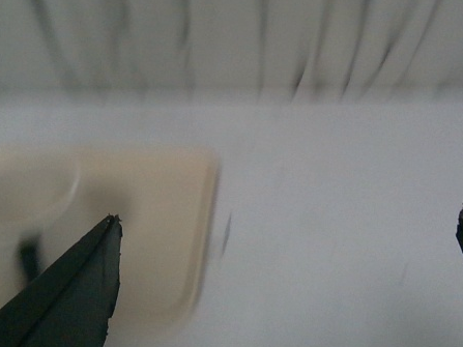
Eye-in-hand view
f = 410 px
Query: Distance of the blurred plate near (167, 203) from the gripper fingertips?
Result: around 350 millimeters
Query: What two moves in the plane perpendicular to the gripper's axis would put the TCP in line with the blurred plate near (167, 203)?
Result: 84 millimeters left and 219 millimeters down
